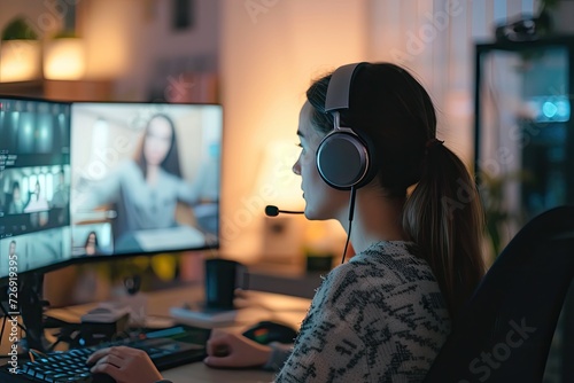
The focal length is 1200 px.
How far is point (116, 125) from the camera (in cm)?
243.7
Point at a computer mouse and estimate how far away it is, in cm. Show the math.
Location: (271, 333)
Endpoints: (243, 333), (296, 334)
Size in the image = √((296 − 243)² + (334 − 333)²) = 53 px
Real size ≈ 10.5 cm
Depth = focal length × real size / size in the image = 1200 × 10.5 / 53 = 237.7 cm
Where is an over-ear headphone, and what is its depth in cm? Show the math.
Location: (343, 140)
Endpoints: (340, 67), (346, 189)
Size in the image = √((346 − 340)² + (189 − 67)²) = 122 px
Real size ≈ 19.6 cm
Depth = focal length × real size / size in the image = 1200 × 19.6 / 122 = 192.8 cm
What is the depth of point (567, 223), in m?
1.751
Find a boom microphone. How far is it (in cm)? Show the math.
Location: (277, 211)
Endpoints: (265, 210), (303, 212)
Size in the image = √((303 − 265)² + (212 − 210)²) = 38 px
Real size ≈ 7.1 cm
Depth = focal length × real size / size in the image = 1200 × 7.1 / 38 = 224.2 cm
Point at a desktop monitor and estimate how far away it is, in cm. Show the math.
Location: (144, 178)
Endpoints: (71, 256), (212, 104)
Size in the image = √((212 − 71)² + (256 − 104)²) = 207 px
Real size ≈ 43.2 cm
Depth = focal length × real size / size in the image = 1200 × 43.2 / 207 = 250.4 cm
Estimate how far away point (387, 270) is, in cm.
185.7
